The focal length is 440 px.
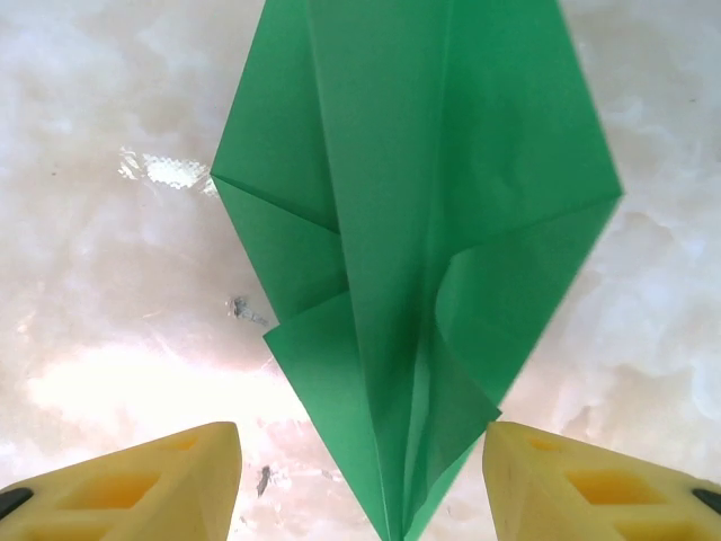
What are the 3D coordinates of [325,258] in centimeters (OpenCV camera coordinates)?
(-0.9, -0.4, 11.7)

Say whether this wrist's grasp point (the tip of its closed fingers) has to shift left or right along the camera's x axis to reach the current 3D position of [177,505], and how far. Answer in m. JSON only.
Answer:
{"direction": "left", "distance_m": 0.027}

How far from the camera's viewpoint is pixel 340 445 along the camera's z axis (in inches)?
4.70

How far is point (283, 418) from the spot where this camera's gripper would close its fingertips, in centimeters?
4.8

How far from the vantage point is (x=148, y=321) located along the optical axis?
0.123 m

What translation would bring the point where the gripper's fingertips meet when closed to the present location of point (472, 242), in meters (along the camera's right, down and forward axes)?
(0.029, -0.044, 0.023)

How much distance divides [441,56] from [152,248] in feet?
0.299

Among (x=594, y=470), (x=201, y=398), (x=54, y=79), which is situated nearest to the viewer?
(x=594, y=470)

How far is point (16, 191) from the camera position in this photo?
113 millimetres

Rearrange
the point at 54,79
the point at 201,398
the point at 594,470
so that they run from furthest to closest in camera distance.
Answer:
1. the point at 201,398
2. the point at 54,79
3. the point at 594,470

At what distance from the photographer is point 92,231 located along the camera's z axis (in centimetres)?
11.7

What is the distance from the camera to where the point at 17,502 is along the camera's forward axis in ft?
0.201

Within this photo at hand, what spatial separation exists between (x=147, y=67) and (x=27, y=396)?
0.316 ft

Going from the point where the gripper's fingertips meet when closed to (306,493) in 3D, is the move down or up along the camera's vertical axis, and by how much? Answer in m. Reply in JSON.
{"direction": "down", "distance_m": 0.034}

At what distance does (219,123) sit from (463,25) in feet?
0.221

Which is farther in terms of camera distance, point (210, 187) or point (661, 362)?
point (661, 362)

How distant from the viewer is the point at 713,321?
0.482 ft

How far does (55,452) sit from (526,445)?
130mm

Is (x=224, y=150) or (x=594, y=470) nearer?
(x=594, y=470)

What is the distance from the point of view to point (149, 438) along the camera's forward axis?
0.427 feet

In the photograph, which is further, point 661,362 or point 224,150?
point 661,362

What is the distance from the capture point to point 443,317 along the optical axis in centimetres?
11.9

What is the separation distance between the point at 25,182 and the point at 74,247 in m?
0.020

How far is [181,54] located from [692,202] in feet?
0.508

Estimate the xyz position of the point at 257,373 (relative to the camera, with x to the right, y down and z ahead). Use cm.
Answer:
(-3.0, 2.9, 13.0)

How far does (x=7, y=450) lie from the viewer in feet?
0.415

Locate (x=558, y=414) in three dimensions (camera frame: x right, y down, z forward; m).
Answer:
(0.066, 0.046, 0.146)
